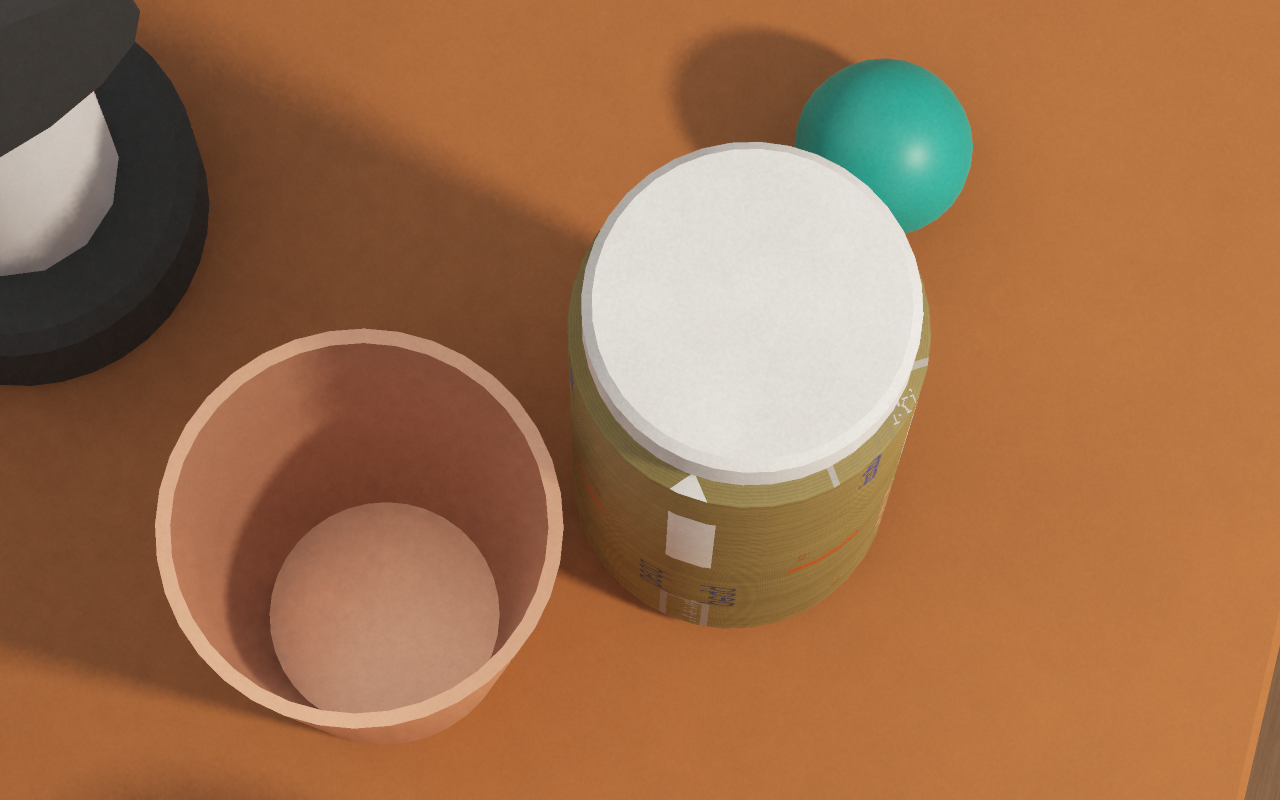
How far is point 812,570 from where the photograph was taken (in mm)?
875

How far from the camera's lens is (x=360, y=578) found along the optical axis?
3.031 feet

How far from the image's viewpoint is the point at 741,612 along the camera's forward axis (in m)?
0.902

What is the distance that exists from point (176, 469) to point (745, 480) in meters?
0.121

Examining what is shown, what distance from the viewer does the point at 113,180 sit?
90.9 centimetres

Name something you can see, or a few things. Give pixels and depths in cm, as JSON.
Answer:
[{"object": "ball", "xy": [892, 135], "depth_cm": 91.2}]

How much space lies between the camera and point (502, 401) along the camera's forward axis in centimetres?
83.5

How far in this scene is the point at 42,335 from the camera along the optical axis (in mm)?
905

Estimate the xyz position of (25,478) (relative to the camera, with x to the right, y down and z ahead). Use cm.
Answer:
(-13.7, 1.8, 93.3)

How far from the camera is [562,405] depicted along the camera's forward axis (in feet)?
3.076

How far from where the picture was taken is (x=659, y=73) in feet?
3.137

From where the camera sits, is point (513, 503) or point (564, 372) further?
point (564, 372)

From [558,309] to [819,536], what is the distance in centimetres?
12.6

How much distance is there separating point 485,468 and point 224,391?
67 millimetres

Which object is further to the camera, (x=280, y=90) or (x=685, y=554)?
(x=280, y=90)

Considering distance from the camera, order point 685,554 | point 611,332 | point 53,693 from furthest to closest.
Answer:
point 53,693, point 685,554, point 611,332

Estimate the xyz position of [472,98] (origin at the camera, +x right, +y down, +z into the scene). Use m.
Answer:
(-0.038, -0.069, 0.954)

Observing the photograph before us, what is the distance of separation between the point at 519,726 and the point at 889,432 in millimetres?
158
